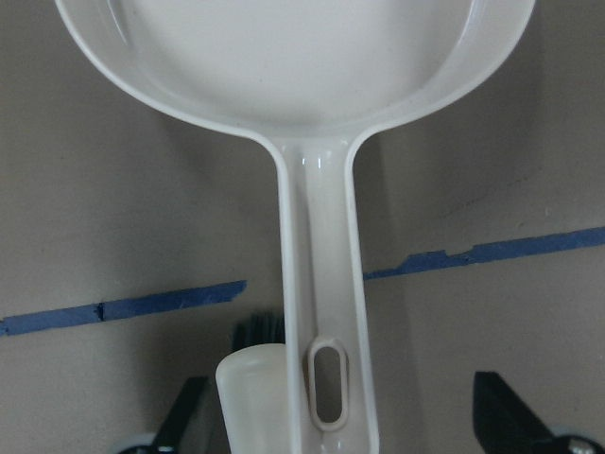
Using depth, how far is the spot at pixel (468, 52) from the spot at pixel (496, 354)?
Just about 6.4 inches.
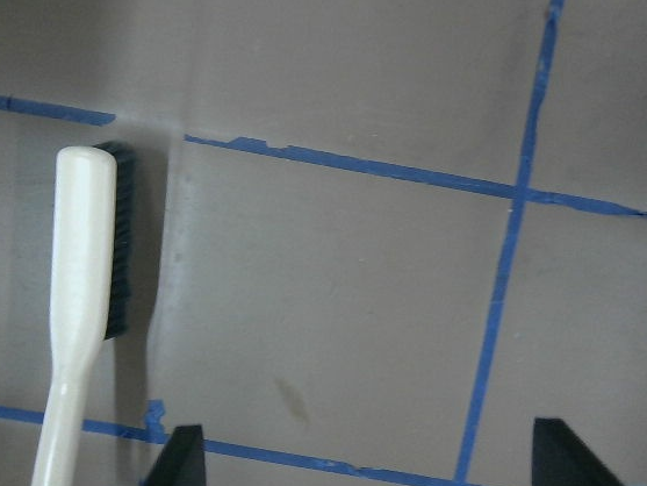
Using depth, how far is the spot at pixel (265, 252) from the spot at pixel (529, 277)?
Just about 7.1 inches.
